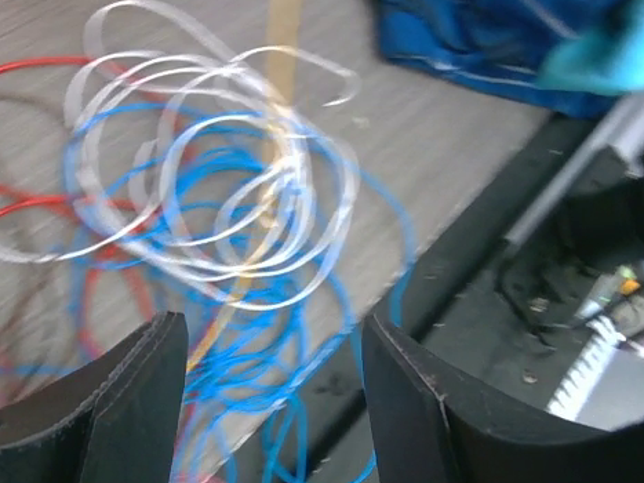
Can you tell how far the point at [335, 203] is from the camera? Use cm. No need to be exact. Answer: About 36 cm
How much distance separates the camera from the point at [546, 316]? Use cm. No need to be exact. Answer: About 41 cm
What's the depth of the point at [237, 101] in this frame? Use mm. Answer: About 349 mm
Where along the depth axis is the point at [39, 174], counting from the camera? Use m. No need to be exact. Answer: About 0.28 m
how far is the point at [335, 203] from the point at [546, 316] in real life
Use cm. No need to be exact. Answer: About 18 cm
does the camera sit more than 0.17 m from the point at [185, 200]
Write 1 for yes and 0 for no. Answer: 1
